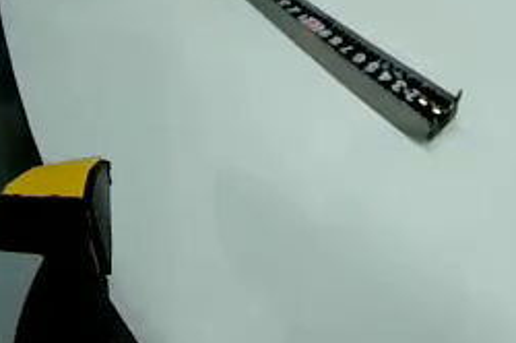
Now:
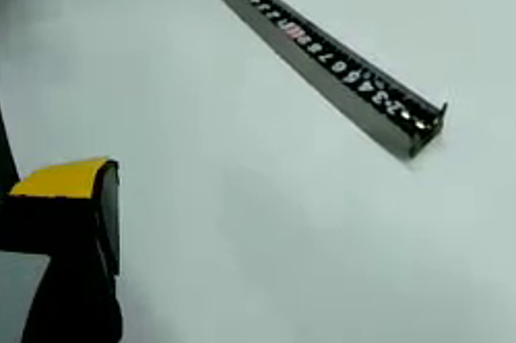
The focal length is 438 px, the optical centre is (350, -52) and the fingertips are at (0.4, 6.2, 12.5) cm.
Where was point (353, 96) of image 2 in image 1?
[374, 84]
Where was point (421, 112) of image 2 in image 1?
[437, 98]
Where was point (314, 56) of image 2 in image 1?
[336, 48]
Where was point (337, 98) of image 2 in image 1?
[357, 86]
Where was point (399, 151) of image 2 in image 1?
[417, 135]
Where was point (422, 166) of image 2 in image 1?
[438, 148]
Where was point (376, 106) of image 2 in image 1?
[395, 94]
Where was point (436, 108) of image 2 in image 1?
[451, 95]
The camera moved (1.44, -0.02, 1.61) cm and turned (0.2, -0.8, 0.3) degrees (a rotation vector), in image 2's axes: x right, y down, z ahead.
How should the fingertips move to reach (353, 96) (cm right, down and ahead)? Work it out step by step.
Same point in image 1: (374, 84)
Lens distortion: small
Corrected for the turn = (374, 84) rotated by (-0.2, 0.8, -0.3) degrees = (381, 86)
Parallax in x = 381 − 353 = 28 px
Pixels from centre = 381 − 350 = 31 px
Depth = (focal length × move right − pixels from centre × move ahead) ÷ parallax = (438 × 1.44 − 31 × 1.61) ÷ 28 = (630.72 − 49.91) ÷ 28 = 580.81 ÷ 28 = 20.7 cm
Right of the camera ≈ 0.2 cm
Down from the camera ≈ 7.3 cm
From the fingertips = (right, down, depth) − fingertips = (0.2, 7.3, 20.7) − (0.4, 6.2, 12.5) = (-0.2, 1.1, 8.2) cm
Would the fingertips close on that exact spot? no
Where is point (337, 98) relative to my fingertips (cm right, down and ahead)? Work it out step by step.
Same point in image 1: (357, 86)
Lens distortion: small
Corrected for the turn = (357, 86) rotated by (-0.2, 0.8, -0.3) degrees = (364, 88)
Parallax in x = 364 − 337 = 27 px
Pixels from centre = 364 − 350 = 14 px
Depth = (focal length × move right − pixels from centre × move ahead) ÷ parallax = (438 × 1.44 − 14 × 1.61) ÷ 27 = (630.72 − 22.54) ÷ 27 = 608.18 ÷ 27 = 22.5 cm
Right of the camera ≈ -0.7 cm
Down from the camera ≈ 8.0 cm
From the fingertips = (right, down, depth) − fingertips = (-0.7, 8.0, 22.5) − (0.4, 6.2, 12.5) = (-1.1, 1.8, 10.0) cm
Would the fingertips close on that exact spot? no
